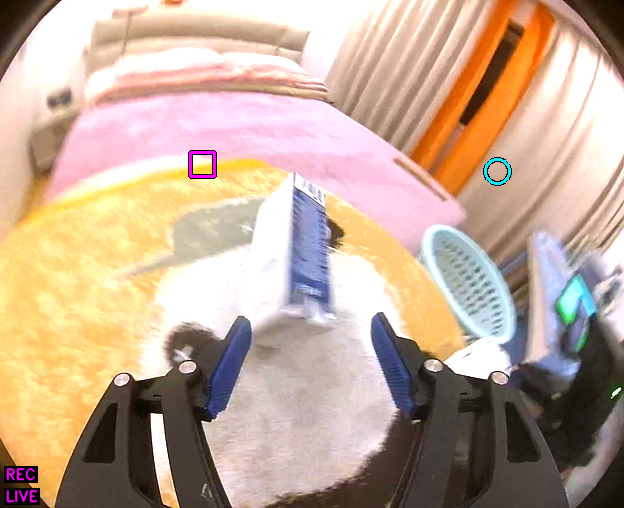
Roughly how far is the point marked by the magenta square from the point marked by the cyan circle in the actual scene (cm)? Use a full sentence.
The point marked by the magenta square and the point marked by the cyan circle are 186.5 centimeters apart.
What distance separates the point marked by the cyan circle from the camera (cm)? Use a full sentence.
The depth at the point marked by the cyan circle is 126.3 centimeters.
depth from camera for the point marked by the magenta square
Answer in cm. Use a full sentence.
The distance between the lens and the point marked by the magenta square is 25.3 centimeters.
